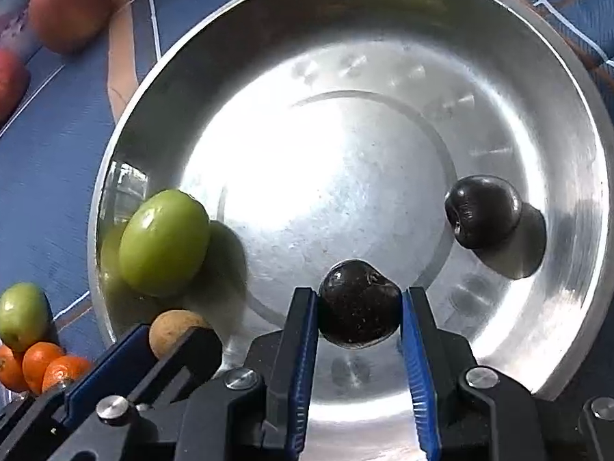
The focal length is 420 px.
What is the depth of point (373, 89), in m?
0.195
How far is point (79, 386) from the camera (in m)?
0.114
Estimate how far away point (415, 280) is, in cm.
16.3
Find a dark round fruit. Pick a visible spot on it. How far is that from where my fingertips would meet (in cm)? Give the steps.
Where the fingertips would meet: at (357, 308), depth ≈ 12.9 cm
Dark round fruit: at (358, 302), depth ≈ 11.8 cm
Ahead = object depth − fingertip depth = 11.8 − 12.9 = -1.1 cm
Right of the fingertips ≈ 0.0 cm
Down from the fingertips ≈ -0.5 cm
Distance = √(ahead² + right² + down²) = √((-1.1)² + 0.0² + (-0.5)²) = 1.2 cm
